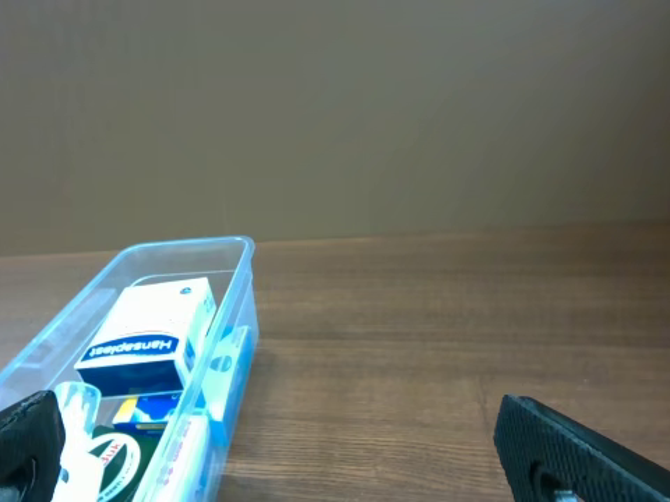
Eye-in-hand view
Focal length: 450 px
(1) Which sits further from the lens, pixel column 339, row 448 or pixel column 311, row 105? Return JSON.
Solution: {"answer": "pixel column 311, row 105"}
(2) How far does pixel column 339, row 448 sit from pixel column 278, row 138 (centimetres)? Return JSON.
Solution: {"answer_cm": 39}
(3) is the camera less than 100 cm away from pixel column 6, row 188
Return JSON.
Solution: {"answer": true}
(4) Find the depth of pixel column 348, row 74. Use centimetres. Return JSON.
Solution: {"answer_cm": 54}
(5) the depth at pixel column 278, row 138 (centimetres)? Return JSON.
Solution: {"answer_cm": 58}
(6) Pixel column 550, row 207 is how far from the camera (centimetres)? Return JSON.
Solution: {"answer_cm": 60}
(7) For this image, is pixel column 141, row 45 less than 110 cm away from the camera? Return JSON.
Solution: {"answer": true}
